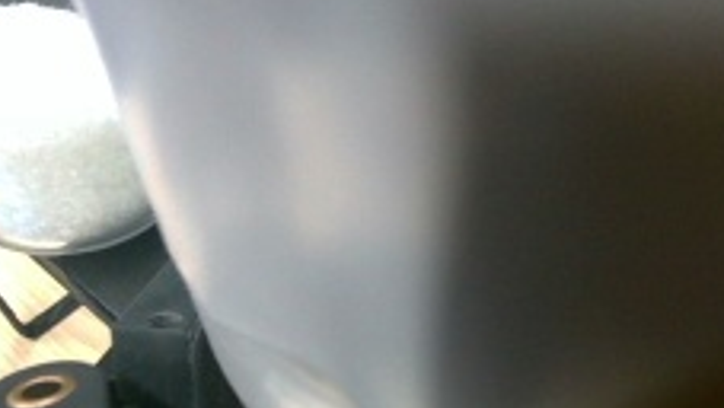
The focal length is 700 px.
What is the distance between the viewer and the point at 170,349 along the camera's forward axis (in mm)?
79

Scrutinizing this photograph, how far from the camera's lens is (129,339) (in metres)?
0.08

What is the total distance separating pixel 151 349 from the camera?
0.08 m

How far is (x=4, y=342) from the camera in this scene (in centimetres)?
43.7

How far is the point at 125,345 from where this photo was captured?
79 millimetres

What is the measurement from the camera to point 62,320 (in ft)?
1.46

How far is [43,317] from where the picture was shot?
17.59 inches

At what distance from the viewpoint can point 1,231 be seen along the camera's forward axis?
0.22 metres
